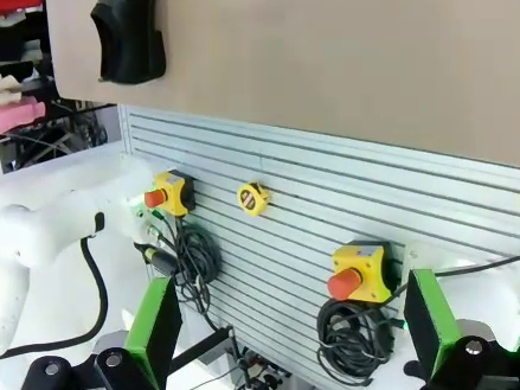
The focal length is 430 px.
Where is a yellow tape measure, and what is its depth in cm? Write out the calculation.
Position in the image: (252, 196)
Edges: (241, 187), (263, 209)
Size in the image = √((263 - 241)² + (209 - 187)²) = 31 px
Actual size ≈ 5.8 cm
Distance from the camera = focal length × actual size / size in the image = 430 × 5.8 / 31 = 80.5 cm
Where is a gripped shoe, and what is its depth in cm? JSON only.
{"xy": [134, 59], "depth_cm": 59.1}
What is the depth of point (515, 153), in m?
0.344
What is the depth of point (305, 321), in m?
0.818
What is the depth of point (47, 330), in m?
1.657
